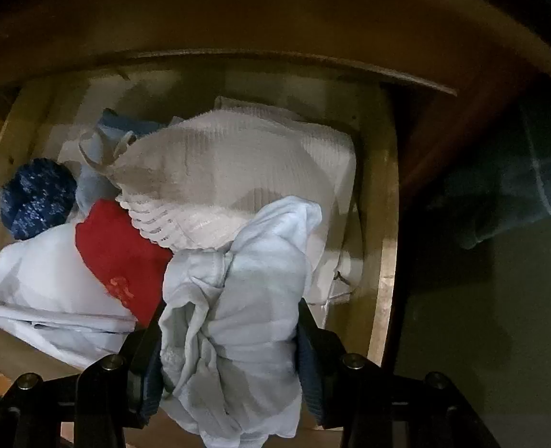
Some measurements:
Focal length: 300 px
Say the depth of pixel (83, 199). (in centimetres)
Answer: ~20.7 centimetres
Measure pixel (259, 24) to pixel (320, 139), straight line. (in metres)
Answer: ~0.122 metres
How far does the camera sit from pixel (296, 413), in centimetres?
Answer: ~9.5 centimetres
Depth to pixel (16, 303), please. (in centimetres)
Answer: ~15.1 centimetres
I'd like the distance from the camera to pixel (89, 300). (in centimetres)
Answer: ~17.6 centimetres
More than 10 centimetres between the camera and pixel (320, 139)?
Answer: yes
